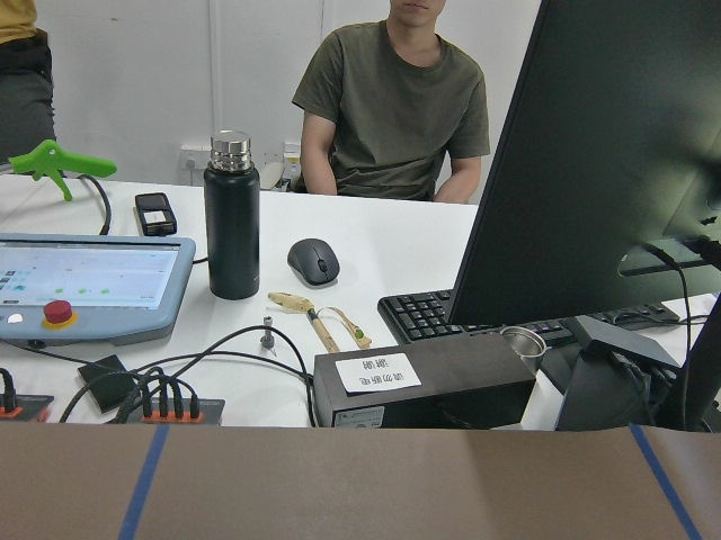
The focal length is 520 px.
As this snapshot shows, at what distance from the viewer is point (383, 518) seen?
1.200 feet

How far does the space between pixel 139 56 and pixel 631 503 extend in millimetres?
2182

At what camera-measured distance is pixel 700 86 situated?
423 mm

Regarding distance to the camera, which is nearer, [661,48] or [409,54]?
[661,48]

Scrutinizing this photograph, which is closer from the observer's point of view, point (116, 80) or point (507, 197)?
point (507, 197)

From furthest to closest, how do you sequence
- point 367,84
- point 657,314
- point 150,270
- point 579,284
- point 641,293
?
1. point 367,84
2. point 657,314
3. point 150,270
4. point 641,293
5. point 579,284

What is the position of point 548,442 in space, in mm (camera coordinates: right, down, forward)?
(156, 147, 437)

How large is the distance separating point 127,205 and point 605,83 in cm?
81.3

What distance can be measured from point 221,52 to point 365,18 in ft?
1.89

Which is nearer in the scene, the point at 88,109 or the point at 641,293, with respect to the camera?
the point at 641,293

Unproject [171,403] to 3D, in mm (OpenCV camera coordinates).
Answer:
(-195, 139, 534)

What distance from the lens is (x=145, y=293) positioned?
0.68 metres

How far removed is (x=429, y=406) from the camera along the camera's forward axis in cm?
53.0

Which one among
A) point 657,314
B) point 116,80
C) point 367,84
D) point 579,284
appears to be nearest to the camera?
point 579,284

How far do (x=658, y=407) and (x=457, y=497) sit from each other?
1.099 ft

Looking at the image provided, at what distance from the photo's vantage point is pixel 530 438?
44.0 centimetres

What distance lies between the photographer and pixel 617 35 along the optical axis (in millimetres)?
373

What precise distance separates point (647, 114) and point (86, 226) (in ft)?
2.69

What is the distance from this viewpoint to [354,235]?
931 mm

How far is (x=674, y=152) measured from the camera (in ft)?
1.50

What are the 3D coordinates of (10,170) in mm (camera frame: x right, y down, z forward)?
(-566, -158, 836)

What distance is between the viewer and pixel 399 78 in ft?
4.34

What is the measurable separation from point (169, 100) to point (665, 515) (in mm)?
2174
